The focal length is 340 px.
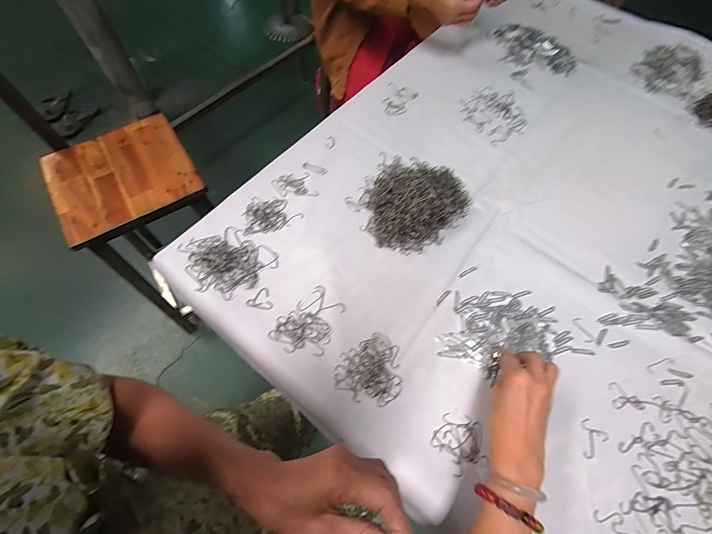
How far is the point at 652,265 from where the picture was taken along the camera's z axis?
557mm

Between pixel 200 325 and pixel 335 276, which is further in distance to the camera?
pixel 200 325

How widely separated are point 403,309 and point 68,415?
0.387 metres

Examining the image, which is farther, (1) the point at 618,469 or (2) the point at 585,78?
(2) the point at 585,78

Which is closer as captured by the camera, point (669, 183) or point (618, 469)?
point (618, 469)

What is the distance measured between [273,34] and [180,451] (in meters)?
1.814

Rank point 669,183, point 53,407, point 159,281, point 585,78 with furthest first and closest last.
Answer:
1. point 159,281
2. point 585,78
3. point 669,183
4. point 53,407

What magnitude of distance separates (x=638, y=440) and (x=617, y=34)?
93.5 cm

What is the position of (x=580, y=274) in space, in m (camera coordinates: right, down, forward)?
(0.360, 0.013, 0.544)

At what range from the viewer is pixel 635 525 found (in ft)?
1.310

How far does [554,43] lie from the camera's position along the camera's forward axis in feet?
2.627

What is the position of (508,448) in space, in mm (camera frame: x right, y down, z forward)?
(155, 184, 345)

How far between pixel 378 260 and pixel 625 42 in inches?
33.91

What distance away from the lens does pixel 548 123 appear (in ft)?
2.283

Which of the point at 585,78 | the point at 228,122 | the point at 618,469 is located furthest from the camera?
the point at 228,122

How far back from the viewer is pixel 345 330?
0.490 metres

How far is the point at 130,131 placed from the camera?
835 millimetres

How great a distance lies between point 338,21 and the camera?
88.9 cm

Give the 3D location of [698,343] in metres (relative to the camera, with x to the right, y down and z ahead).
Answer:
(0.503, 0.112, 0.497)

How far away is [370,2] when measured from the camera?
74.6 cm

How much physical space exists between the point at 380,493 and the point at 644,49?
1.111 metres

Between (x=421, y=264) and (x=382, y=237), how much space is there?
7.6 centimetres

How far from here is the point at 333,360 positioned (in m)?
0.469
